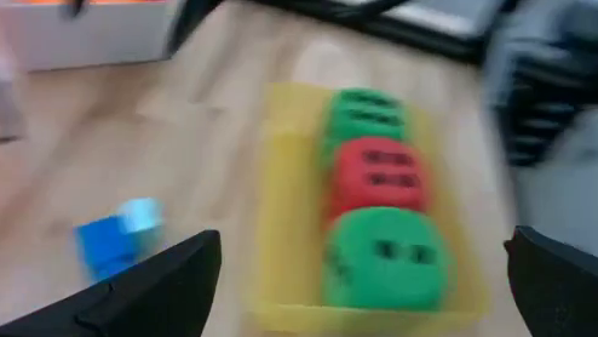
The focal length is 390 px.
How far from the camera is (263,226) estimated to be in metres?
0.380

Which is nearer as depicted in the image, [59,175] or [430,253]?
[430,253]

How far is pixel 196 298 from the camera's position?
92mm

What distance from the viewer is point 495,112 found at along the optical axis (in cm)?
60.1

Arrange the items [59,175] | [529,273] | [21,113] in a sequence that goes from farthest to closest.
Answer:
[21,113] → [59,175] → [529,273]

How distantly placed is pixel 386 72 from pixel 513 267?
0.555m

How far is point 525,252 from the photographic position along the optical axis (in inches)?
3.55

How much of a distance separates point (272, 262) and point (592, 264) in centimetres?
29.9

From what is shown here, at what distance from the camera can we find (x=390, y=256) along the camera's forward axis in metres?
0.280

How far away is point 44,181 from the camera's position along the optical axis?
0.372m

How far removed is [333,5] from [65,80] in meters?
0.437

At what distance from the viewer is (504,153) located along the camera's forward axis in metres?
0.534

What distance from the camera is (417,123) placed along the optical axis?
43.7 cm

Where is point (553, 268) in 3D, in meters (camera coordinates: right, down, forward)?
(0.055, 0.022, 0.080)

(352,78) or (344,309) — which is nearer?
(344,309)

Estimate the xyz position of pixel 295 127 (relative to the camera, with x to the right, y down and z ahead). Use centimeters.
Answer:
(-0.3, -4.8, 47.1)

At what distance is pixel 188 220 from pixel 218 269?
276 mm

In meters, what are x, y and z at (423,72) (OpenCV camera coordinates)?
(0.205, -0.159, 0.637)

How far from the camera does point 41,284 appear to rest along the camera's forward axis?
0.310 meters

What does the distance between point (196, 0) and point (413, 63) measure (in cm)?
45.1

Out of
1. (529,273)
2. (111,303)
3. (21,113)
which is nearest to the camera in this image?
(111,303)

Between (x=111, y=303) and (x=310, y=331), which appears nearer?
(x=111, y=303)

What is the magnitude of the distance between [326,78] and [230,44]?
0.147 meters
